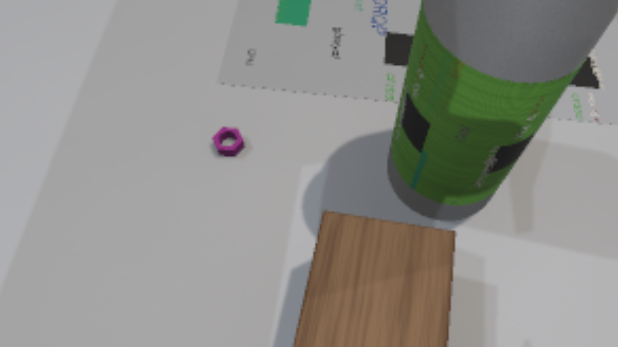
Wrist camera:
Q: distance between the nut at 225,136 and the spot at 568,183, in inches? ~5.4in
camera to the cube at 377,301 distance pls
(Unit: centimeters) ~13.2cm
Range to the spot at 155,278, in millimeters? ~179mm
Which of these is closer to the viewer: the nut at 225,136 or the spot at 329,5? the nut at 225,136
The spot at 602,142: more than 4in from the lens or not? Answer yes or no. yes
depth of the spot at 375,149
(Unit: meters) ~0.198m
